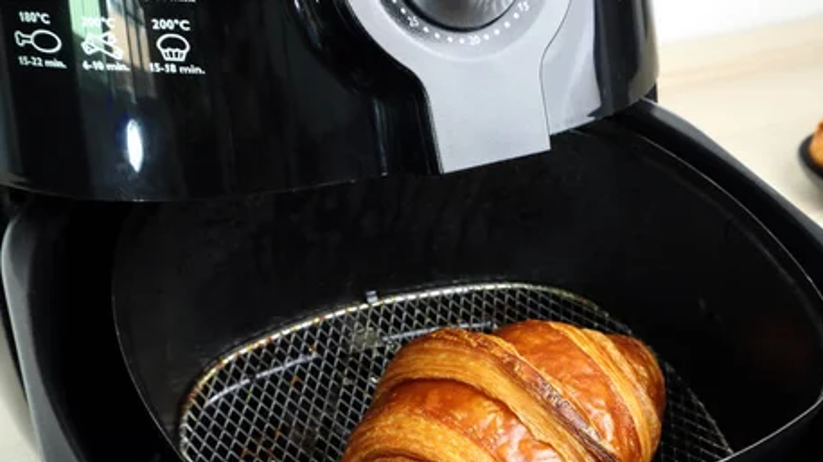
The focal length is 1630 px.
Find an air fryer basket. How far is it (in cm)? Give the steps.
Position in the image: (448, 243)
Edge pixels: (119, 324), (820, 297)
Size in pixels = √((820 − 119)² + (324 − 297)²) = 702 px
Actual size ≈ 22.4 cm
Depth = focal length × actual size / size in pixels = 1630 × 22.4 / 702 = 52.0 cm
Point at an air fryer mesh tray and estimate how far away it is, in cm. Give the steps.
Position in the image: (331, 387)
Edge pixels: (180, 430), (665, 365)
Size in pixels = √((665 − 180)² + (430 − 365)²) = 489 px
Actual size ≈ 15.7 cm
Depth = focal length × actual size / size in pixels = 1630 × 15.7 / 489 = 52.3 cm
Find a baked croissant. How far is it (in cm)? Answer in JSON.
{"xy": [500, 432], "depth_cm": 45.9}
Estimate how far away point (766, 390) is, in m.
0.497
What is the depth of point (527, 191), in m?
0.541
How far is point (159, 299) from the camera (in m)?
0.494
